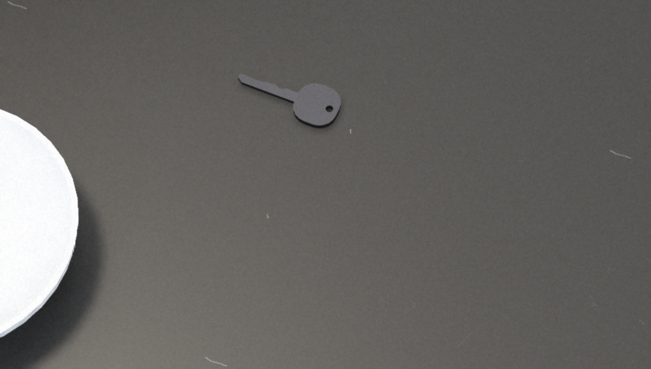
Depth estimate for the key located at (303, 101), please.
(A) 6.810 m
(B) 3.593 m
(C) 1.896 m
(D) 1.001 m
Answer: (D) 1.001 m
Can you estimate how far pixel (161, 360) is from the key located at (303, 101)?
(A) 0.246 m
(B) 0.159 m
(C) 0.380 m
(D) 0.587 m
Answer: (B) 0.159 m
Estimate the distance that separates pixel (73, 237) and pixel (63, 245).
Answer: 0.018 m
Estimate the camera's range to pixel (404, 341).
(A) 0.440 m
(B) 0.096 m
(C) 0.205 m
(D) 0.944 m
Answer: (D) 0.944 m
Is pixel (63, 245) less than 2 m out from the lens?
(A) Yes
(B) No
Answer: (A) Yes
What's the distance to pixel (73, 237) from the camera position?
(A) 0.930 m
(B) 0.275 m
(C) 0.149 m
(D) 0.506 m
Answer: (A) 0.930 m
